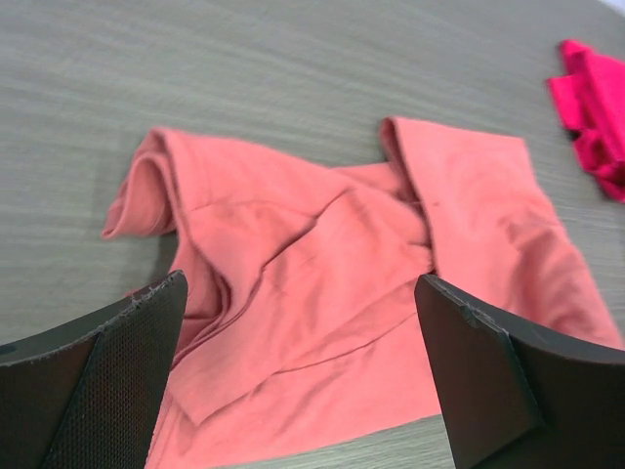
How far away does the cloth @ (342,283) sit from the point where this was shot? Roughly is fine. Reply in plain English. Depth: 10 in.
How far away does the spot at pixel (458,195) sit from the point where this was shot? Roughly is fine. Reply in plain English. Depth: 14 in.
How far away does the spot at pixel (119,51) sit from the point where this was shot? Roughly is fine. Reply in plain English. Depth: 10 in.
